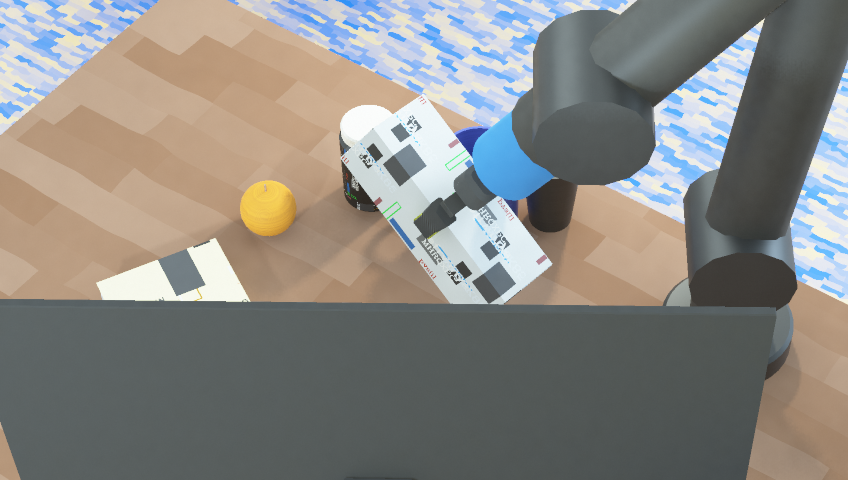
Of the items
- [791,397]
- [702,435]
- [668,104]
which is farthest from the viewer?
[668,104]

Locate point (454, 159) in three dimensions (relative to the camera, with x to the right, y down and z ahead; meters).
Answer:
(0.029, -0.078, 1.771)

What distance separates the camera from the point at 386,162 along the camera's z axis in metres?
1.75

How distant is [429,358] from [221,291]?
0.62 m

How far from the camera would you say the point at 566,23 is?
1587 mm

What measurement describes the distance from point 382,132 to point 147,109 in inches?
20.30

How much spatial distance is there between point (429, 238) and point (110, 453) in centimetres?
41.6

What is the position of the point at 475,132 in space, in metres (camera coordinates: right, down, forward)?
(0.056, -0.117, 1.987)

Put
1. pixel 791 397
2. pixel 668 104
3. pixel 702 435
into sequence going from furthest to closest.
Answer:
pixel 668 104 > pixel 791 397 > pixel 702 435

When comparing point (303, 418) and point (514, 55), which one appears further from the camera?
point (514, 55)

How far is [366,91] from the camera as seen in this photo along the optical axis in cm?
217.5

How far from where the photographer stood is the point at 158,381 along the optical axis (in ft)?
4.59

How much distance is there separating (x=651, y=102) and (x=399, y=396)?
1.155 ft

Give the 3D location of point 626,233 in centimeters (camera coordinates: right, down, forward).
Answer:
(22.3, -0.7, 201.9)

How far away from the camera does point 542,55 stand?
158.9cm

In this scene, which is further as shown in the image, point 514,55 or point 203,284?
point 514,55

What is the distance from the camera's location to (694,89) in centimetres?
343.5

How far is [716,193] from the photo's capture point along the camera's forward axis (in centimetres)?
174.0

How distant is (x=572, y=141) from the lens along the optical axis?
1.55 meters

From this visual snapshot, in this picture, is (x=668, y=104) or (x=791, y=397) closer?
(x=791, y=397)

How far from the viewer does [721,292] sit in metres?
1.77

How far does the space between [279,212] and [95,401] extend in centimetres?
60.0

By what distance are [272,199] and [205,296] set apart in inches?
5.30
